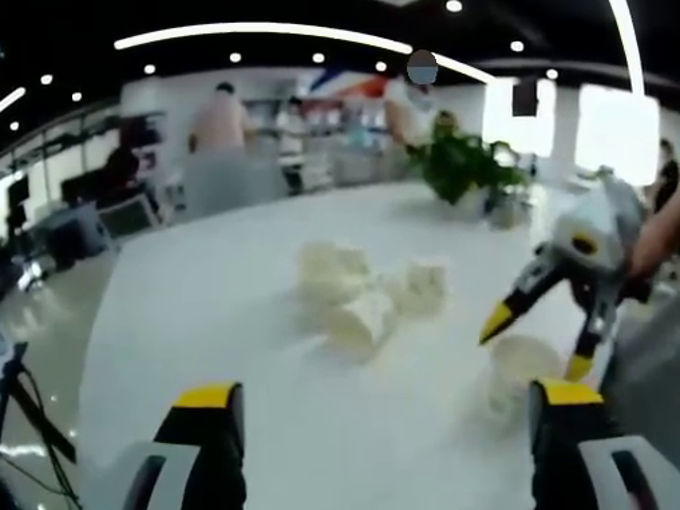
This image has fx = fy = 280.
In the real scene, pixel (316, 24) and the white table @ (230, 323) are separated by 172.0 inches, point to point.
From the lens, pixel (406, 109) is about 57.1 inches away.
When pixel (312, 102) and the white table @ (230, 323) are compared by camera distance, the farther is pixel (312, 102).
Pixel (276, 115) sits 182.1 inches from the camera.
